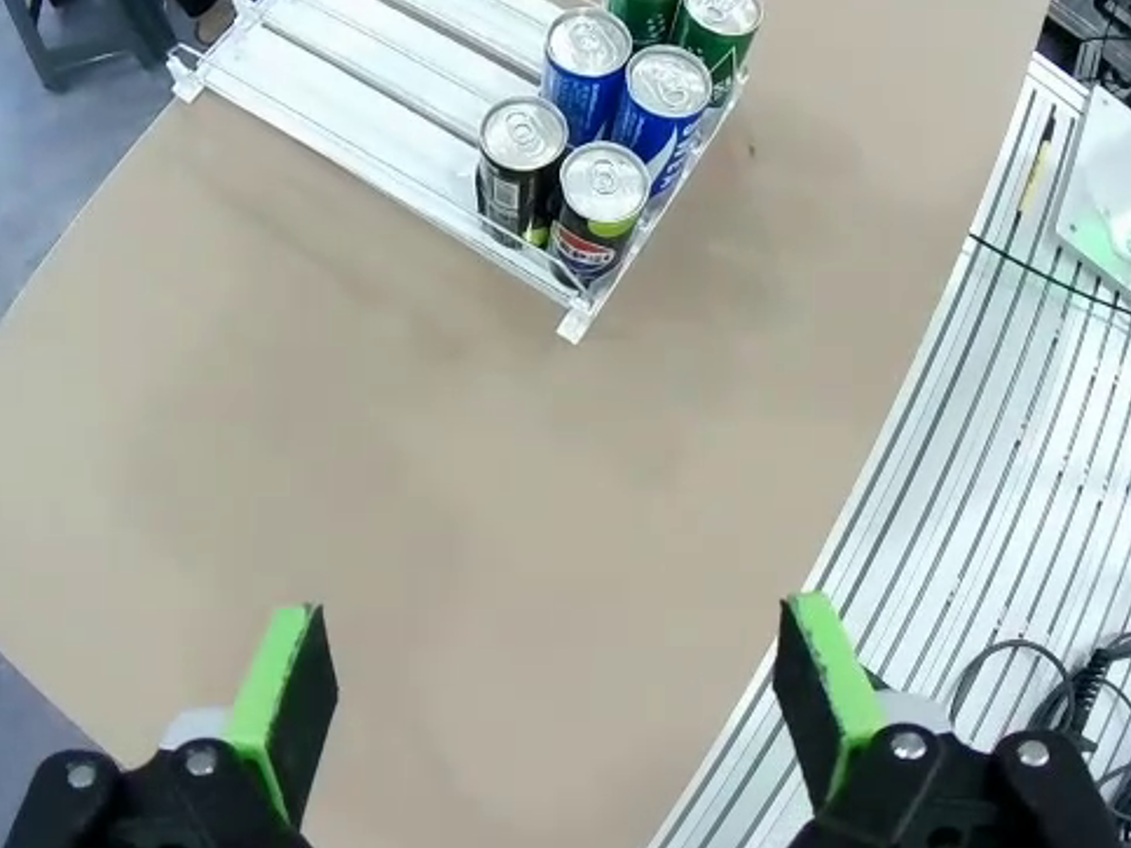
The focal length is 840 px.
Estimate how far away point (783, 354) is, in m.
0.58
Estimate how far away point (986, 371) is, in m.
0.74
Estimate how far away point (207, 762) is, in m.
0.10
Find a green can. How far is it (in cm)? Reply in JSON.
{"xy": [722, 5], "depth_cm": 49.4}
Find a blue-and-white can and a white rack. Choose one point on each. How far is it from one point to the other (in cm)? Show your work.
Blue-and-white can: pixel (670, 87), depth ≈ 47.4 cm
White rack: pixel (399, 24), depth ≈ 63.2 cm
Offset in the image plane ≈ 22.0 cm
Depth offset = 63.2 - 47.4 = 15.8 cm
Distance = sqrt(offset in the image plane^2 + depth offset^2) = sqrt(22.0^2 + 15.8^2) = 27.1 cm
